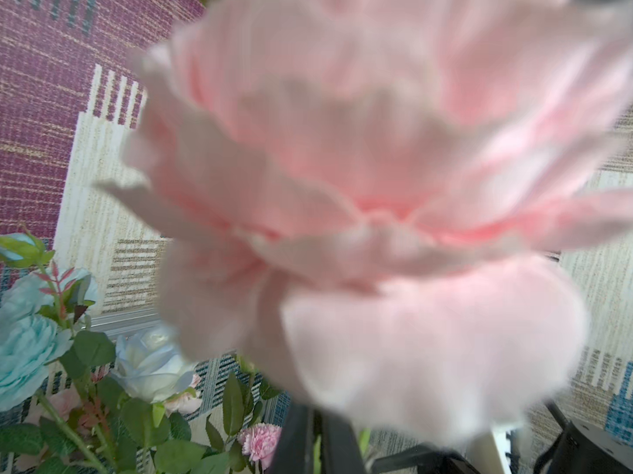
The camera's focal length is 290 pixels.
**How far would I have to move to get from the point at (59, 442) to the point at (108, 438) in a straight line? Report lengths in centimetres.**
3.4 cm

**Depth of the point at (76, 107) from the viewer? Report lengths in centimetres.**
35.7 cm

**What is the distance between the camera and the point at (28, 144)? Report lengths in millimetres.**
333 mm

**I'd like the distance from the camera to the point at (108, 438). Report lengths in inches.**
10.4 in

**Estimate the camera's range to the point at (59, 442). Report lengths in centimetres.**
25.1 cm

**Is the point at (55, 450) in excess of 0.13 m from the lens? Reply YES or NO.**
YES

